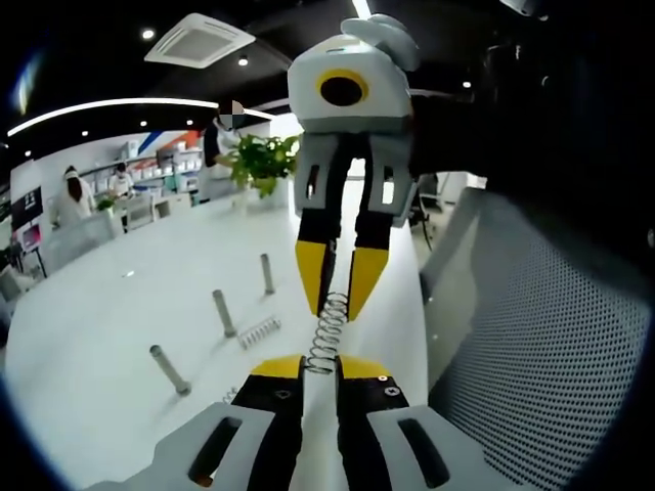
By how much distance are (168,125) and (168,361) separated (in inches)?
200.57

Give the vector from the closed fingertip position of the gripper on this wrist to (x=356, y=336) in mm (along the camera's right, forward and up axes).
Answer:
(31, 105, -31)

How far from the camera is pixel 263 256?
28.4 centimetres

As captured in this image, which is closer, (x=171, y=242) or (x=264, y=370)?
(x=264, y=370)

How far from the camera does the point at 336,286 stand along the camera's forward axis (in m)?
0.31

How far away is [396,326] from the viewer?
9.05 inches

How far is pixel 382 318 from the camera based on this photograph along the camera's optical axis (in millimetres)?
245

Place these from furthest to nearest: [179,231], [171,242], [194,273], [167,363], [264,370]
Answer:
[179,231] > [171,242] > [194,273] > [167,363] > [264,370]

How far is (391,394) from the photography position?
6.4cm

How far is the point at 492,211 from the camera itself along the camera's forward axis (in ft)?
0.69

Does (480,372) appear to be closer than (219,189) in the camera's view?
Yes

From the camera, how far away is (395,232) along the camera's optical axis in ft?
1.77

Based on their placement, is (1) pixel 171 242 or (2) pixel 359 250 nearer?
(2) pixel 359 250

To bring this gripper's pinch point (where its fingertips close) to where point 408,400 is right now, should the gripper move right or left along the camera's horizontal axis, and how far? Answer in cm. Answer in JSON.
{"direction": "right", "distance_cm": 6.7}

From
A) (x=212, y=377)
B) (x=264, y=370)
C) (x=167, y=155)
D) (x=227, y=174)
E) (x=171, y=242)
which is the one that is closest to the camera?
(x=264, y=370)

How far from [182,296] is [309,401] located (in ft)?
0.86

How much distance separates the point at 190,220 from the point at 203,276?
2.066 ft

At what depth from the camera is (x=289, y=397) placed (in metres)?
0.07

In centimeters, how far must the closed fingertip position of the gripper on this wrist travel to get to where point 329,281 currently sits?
4.8

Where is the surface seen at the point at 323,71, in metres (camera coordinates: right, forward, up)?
(-0.001, 0.083, 0.094)

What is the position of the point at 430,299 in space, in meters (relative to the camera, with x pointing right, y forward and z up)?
(0.155, 0.288, -0.068)

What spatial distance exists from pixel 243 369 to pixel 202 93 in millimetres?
4682

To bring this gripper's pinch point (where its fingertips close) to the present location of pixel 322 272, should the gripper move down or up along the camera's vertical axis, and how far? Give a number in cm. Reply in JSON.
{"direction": "up", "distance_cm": 4.7}

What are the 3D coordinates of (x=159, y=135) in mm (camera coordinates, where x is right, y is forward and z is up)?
(-3368, 2951, 2389)

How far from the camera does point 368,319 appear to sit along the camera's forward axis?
0.24m

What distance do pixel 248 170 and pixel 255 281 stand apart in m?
0.61

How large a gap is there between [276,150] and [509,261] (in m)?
0.82
